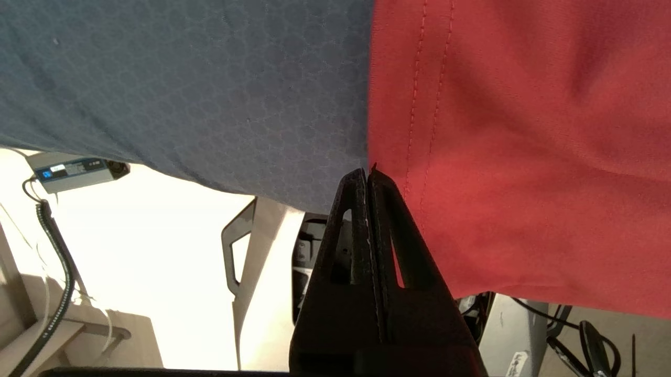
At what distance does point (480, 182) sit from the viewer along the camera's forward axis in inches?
5.18

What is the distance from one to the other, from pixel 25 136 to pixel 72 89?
0.214 feet

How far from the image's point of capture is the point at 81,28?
0.395ft

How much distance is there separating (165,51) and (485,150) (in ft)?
0.391

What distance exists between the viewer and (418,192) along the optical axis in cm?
13.5

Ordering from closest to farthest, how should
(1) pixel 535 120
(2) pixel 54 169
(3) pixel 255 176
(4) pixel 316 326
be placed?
(4) pixel 316 326 < (1) pixel 535 120 < (3) pixel 255 176 < (2) pixel 54 169

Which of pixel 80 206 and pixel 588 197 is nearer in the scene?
pixel 588 197

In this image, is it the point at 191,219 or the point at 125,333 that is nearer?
the point at 191,219

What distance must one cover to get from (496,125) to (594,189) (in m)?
0.046

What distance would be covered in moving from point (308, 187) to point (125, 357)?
1.453 m

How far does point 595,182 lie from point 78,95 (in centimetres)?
20.6

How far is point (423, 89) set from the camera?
114mm

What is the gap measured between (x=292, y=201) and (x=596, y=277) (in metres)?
0.139

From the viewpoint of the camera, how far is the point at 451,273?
0.156 m

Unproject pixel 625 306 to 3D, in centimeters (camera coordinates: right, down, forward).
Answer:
(12.7, 5.0, 14.7)

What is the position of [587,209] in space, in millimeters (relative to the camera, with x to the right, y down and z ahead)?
(98, 7, 130)

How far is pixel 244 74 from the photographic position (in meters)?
0.119

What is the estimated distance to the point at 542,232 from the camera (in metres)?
0.140

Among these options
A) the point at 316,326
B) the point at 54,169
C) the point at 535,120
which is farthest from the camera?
the point at 54,169

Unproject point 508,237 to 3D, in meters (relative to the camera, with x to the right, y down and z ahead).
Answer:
(0.074, 0.020, 0.145)

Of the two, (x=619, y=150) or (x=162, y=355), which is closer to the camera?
(x=619, y=150)

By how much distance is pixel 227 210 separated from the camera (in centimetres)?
82.8

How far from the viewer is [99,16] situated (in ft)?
0.383
